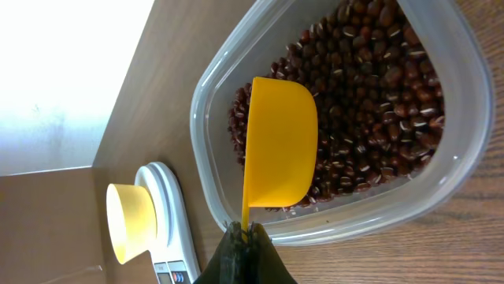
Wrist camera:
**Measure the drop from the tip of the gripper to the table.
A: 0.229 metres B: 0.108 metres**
B

